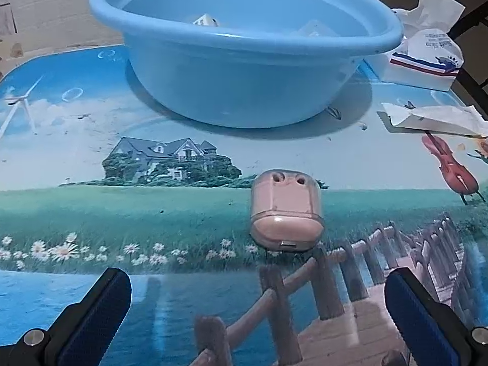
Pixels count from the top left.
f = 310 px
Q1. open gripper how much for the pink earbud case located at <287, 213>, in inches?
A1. 1.4 inches

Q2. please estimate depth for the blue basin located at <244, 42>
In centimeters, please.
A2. 13.4 centimeters

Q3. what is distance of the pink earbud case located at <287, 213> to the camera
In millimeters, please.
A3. 155 millimeters

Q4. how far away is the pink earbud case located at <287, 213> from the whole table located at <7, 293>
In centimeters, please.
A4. 16.6 centimeters

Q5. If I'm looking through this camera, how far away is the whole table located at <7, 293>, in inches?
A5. 4.9 inches

